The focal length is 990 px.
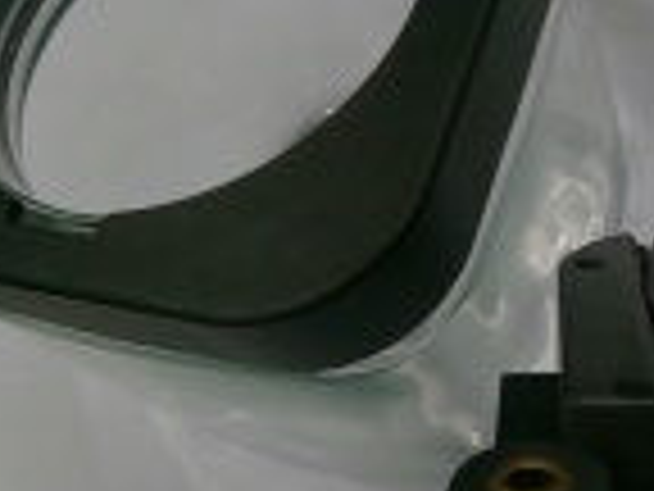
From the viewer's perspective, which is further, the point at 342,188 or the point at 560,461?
the point at 342,188

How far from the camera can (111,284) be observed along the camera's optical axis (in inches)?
3.85

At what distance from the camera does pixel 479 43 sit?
0.301 ft

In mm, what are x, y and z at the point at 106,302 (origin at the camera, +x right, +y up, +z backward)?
(-19, -5, -98)

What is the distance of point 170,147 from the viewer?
0.214 metres

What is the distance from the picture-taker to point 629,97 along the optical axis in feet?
0.587

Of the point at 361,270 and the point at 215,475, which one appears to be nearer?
the point at 361,270

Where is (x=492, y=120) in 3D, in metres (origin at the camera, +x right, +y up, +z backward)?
(0.016, 0.012, -0.096)

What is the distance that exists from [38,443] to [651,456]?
0.475 ft

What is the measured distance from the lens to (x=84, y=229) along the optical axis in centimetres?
10.2

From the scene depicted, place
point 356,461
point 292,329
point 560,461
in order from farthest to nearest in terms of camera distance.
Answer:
point 356,461
point 292,329
point 560,461

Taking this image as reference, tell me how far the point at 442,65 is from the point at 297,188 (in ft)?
0.057

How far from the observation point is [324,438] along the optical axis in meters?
0.171

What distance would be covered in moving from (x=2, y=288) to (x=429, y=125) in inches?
1.78

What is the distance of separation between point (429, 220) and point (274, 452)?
0.097 metres

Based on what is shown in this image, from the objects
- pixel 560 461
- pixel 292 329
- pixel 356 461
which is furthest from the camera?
pixel 356 461

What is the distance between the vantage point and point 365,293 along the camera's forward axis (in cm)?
8.9

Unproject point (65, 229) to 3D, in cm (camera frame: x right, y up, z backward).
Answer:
(-2.4, 0.2, -10.3)

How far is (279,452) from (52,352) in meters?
0.052

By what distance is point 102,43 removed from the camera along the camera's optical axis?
0.233 m

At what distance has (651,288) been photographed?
0.094 meters

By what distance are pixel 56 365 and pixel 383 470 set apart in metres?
0.069

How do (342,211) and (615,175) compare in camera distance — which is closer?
(342,211)
